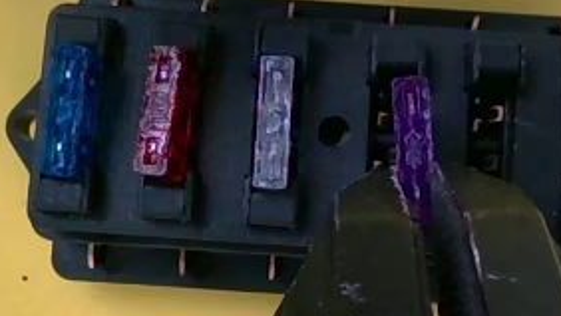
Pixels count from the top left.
For someone standing opposite the camera and facing it, is the red fuse at (172, 94) to their right or left of the purple fuse at (410, 94)? -> right
If the blue fuse at (70, 126) drifted to the right in the image, would it gain clearance from the red fuse at (172, 94)? -> no
Which way do you tap the blue fuse at (70, 126), left or right in this view, to close the gap between it and the purple fuse at (410, 94)? -> right
